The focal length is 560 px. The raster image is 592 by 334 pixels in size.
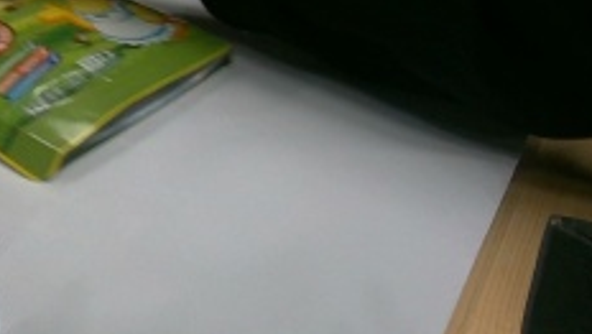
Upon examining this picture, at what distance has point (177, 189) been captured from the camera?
216 millimetres

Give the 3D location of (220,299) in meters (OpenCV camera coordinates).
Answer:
(-0.025, 0.044, 0.180)

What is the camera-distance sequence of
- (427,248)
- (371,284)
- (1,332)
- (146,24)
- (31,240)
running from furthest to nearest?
(146,24), (427,248), (371,284), (31,240), (1,332)

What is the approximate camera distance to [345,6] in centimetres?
25.5

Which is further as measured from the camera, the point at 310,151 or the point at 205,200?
the point at 310,151

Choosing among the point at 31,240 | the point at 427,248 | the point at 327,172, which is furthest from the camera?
the point at 327,172

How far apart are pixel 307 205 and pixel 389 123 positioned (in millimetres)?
85

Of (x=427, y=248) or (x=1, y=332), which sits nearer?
(x=1, y=332)

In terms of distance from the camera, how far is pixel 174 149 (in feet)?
0.78

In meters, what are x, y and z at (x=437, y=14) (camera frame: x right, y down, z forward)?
(0.055, -0.060, 0.238)

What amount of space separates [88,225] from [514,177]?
0.739 feet

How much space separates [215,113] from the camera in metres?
0.27

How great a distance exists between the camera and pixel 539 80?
9.76 inches

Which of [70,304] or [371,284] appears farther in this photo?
[371,284]

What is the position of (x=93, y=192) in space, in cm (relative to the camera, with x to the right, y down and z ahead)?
(-7.8, 1.0, 20.4)

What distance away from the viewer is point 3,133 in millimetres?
204

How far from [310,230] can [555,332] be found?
130 mm

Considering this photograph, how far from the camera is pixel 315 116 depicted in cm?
28.2

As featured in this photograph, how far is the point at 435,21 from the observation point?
0.24 m

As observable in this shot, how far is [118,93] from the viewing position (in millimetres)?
234

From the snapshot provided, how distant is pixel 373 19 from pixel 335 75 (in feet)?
0.23

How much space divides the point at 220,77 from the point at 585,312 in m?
0.23

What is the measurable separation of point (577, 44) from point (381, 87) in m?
0.11
